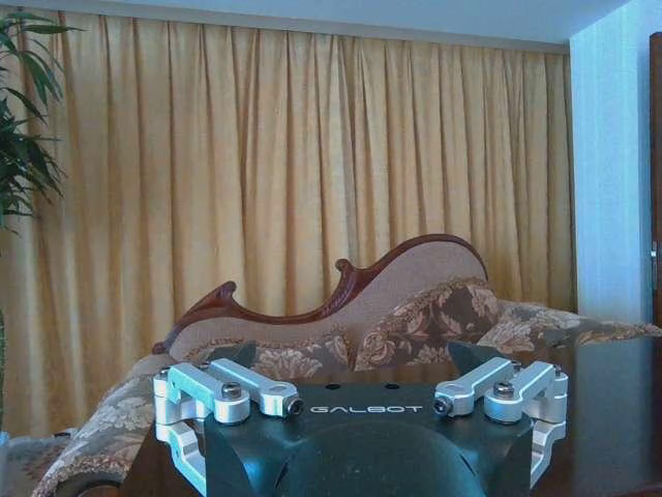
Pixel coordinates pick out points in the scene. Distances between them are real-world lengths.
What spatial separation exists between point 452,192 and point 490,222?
0.375 metres

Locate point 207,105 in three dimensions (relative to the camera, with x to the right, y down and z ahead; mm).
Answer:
(-731, -866, 2356)

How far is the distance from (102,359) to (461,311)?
6.334 ft

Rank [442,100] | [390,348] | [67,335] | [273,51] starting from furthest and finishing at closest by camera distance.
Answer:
[442,100]
[273,51]
[67,335]
[390,348]

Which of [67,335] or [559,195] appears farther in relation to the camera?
[559,195]

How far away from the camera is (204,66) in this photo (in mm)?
2342

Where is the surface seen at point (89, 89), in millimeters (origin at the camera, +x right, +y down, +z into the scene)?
(-1324, -893, 2191)

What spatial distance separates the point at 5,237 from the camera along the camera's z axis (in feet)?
6.858

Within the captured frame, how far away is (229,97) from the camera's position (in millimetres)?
2350

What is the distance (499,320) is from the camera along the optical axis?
187.3cm

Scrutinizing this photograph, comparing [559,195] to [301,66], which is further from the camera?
[559,195]

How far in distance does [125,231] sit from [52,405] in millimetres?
1004

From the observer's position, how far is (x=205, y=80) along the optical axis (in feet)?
7.702

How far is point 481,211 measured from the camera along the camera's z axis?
282.6cm

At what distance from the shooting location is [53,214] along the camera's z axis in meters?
2.159

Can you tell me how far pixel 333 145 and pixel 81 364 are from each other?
188.3cm

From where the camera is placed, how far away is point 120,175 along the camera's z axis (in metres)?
2.237

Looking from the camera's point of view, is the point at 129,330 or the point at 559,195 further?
the point at 559,195

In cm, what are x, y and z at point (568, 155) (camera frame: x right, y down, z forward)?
(172.5, -72.1, 296.6)

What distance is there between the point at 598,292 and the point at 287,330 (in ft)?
6.021

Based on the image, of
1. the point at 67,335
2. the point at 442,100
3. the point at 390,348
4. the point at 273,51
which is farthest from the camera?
the point at 442,100

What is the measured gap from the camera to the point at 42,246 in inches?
84.79

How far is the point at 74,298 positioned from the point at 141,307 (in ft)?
1.079
